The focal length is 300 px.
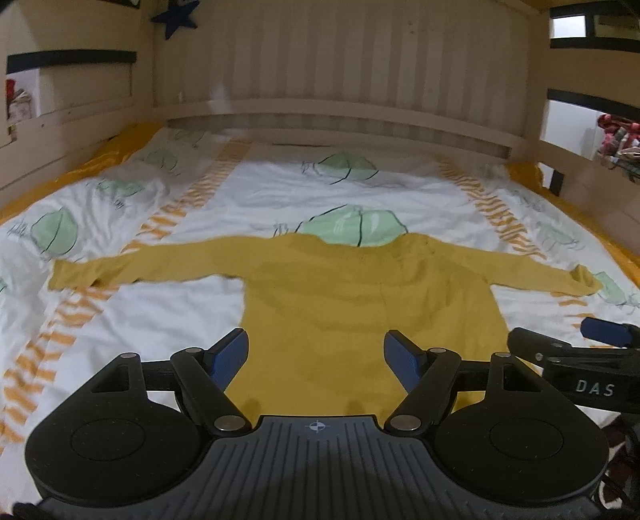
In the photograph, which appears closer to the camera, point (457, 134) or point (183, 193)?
point (183, 193)

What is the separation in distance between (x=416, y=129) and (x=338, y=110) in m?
0.36

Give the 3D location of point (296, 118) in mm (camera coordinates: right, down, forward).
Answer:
(-88, -658, 1194)

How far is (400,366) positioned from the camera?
0.12 meters

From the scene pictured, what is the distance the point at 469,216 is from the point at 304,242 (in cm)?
47.2

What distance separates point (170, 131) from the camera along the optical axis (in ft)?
3.40

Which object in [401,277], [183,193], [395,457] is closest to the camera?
[395,457]

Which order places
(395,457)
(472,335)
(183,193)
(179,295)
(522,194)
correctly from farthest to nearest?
(522,194) → (183,193) → (179,295) → (472,335) → (395,457)

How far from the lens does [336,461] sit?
50 mm

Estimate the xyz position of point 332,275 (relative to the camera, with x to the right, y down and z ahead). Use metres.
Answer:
(0.026, 0.013, 0.467)

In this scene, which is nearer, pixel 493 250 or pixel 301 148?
pixel 493 250

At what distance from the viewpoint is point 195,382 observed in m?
0.08

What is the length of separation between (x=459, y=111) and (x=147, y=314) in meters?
1.42

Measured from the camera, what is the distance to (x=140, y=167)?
76.4cm

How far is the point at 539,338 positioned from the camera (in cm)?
13.1

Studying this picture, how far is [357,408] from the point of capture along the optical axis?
272 mm

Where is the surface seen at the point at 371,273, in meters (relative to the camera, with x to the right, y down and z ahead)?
(0.089, 0.008, 0.474)

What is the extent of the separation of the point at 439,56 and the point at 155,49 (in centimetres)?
132.4

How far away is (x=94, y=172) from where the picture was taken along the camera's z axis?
27.42 inches

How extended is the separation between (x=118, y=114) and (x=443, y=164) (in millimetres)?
1350

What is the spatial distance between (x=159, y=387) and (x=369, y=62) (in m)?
1.37

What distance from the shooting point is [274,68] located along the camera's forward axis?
1075 mm

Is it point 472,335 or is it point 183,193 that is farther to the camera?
point 183,193
